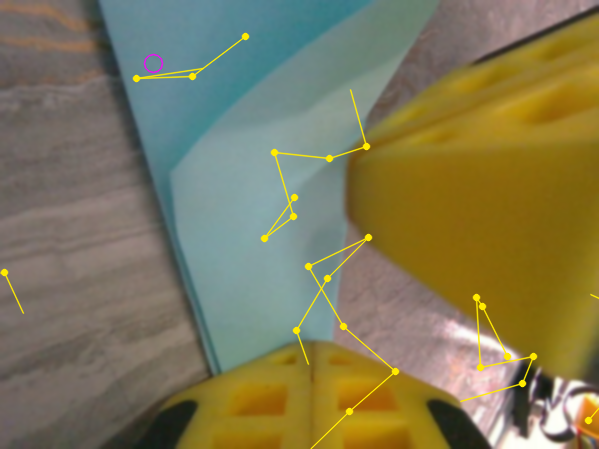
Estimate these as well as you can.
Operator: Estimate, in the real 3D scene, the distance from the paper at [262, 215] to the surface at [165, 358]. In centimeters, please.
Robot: Around 3.3 cm.
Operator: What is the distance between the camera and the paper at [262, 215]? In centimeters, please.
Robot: I'd say 7.6 cm.
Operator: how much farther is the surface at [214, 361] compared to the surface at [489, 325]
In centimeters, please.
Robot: Roughly 2.3 cm farther from the camera.
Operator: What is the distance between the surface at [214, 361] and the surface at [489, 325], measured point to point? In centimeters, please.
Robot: Roughly 5.2 cm.
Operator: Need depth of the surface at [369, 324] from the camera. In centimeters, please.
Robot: 11.4 cm from the camera.
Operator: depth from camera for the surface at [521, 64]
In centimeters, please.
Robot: I'd estimate 6.7 cm.
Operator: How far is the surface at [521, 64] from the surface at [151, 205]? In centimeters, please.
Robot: roughly 7.1 cm
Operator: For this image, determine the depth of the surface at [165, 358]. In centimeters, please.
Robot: Roughly 6.8 cm.
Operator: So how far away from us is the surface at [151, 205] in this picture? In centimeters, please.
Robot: Roughly 6.1 cm from the viewpoint.
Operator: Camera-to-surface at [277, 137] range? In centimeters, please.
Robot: Close to 7.5 cm.
